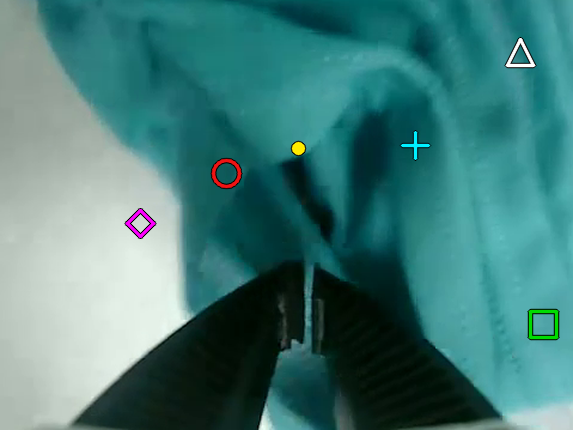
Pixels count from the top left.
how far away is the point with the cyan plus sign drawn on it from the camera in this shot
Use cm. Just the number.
12.7
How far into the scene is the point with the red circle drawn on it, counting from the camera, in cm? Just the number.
13.9
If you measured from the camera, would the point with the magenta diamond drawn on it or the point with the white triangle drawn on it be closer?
point with the white triangle drawn on it
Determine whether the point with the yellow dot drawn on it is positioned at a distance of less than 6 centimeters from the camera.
No
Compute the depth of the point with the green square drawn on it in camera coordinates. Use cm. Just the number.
15.0
